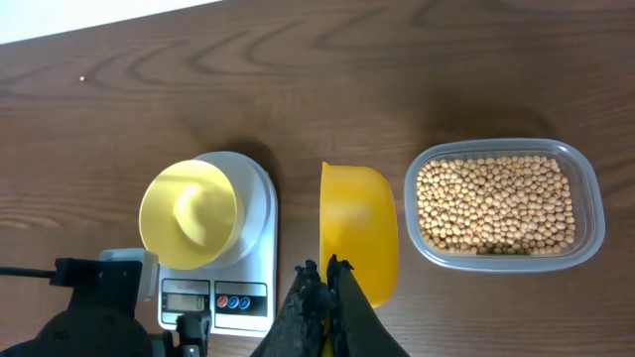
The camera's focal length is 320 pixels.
Is it the spot at pixel (370, 117) or the spot at pixel (42, 162) that's closer to the camera?
The spot at pixel (370, 117)
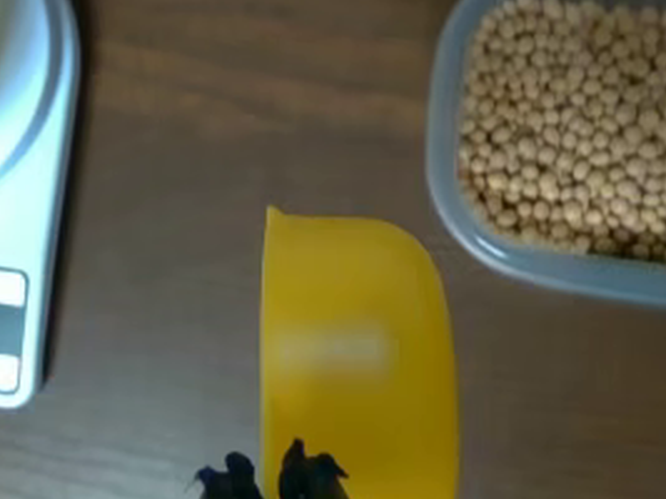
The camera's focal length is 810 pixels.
Is it the spot at pixel (614, 223) or the spot at pixel (223, 265) that's closer to the camera?
The spot at pixel (614, 223)
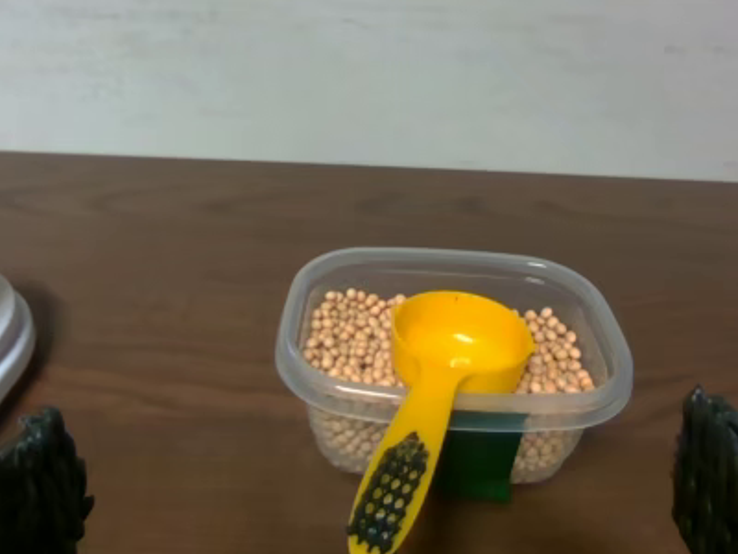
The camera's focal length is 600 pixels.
Is it the spot at pixel (534, 56) or the spot at pixel (65, 386) that's closer to the camera?
The spot at pixel (65, 386)
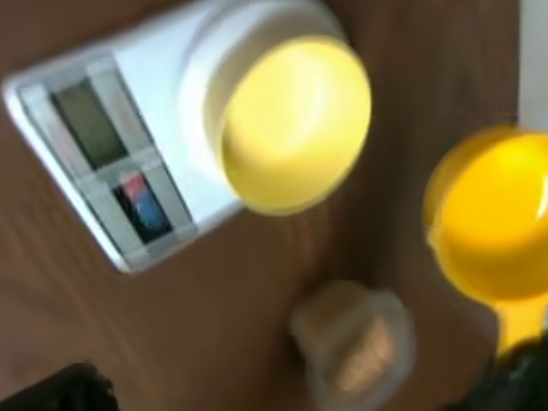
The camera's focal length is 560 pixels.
Is it the spot at pixel (81, 190) or the spot at pixel (308, 396) that's closer to the camera?
The spot at pixel (81, 190)
